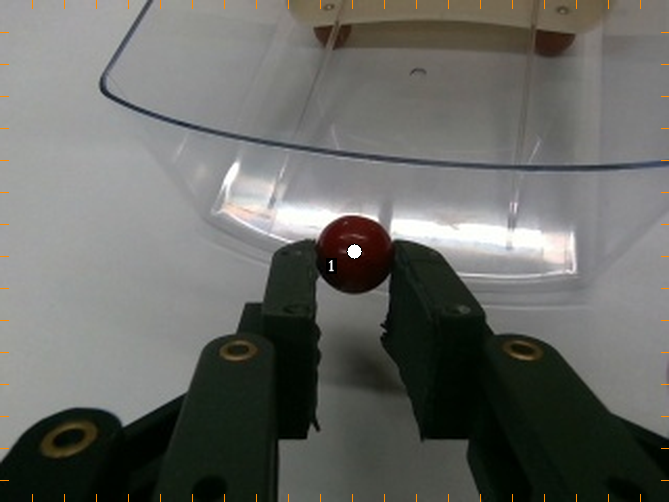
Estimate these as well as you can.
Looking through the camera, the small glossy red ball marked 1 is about 0.09 m away.
